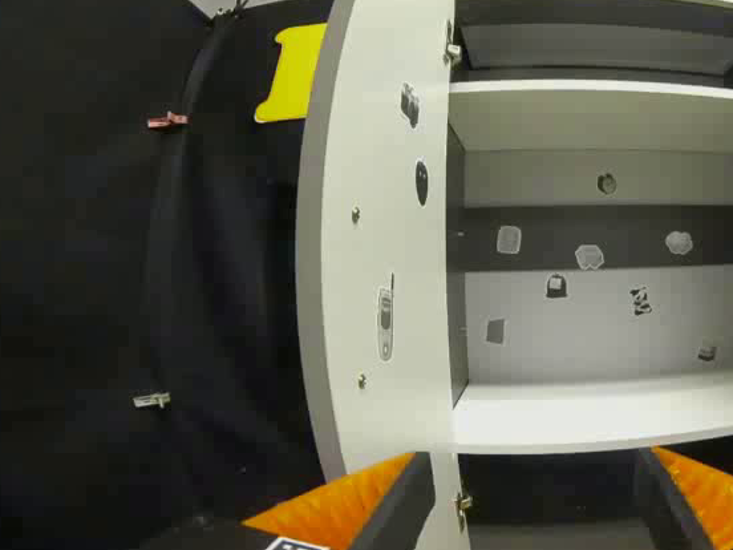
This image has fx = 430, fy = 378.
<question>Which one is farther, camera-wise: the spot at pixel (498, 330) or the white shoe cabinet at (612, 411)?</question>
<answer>The farther one is the spot at pixel (498, 330).</answer>
